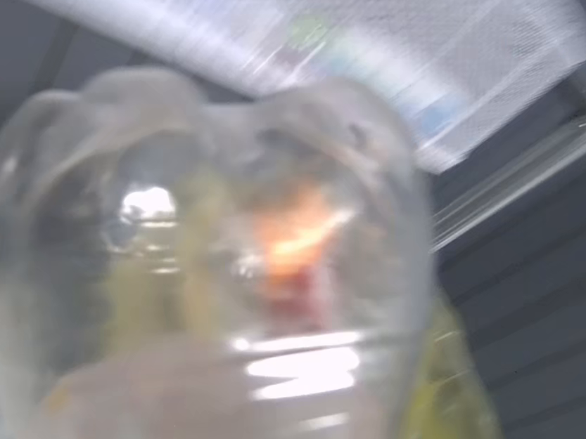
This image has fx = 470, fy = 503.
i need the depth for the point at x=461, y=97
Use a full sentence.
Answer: The image puts the point at x=461, y=97 at a depth of 38.4 centimetres.
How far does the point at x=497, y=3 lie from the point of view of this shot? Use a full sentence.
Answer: Seen from the camera, the point at x=497, y=3 lies at a depth of 38.8 centimetres.
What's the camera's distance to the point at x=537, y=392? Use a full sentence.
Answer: Looking through the camera, the point at x=537, y=392 is about 71.4 centimetres away.
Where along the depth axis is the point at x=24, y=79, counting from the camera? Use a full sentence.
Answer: In camera coordinates, the point at x=24, y=79 has a depth of 33.3 centimetres.
